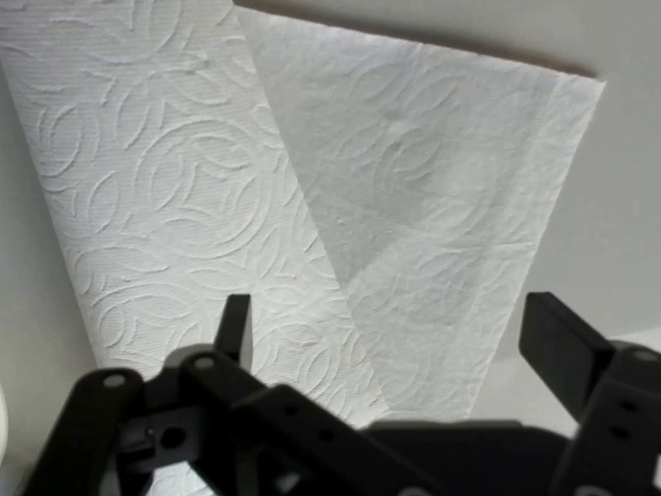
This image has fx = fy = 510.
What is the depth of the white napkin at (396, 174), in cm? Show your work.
Actual size ≈ 14.8 cm
Endpoints: (364, 338), (422, 44)
Size in pixels = √((422 - 364)² + (338 - 44)²) = 300 px
Depth = focal length · actual size / size in pixels = 510 · 14.8 / 300 = 25.2 cm
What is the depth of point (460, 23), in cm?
21.2
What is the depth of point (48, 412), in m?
0.300
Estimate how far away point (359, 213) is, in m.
0.246
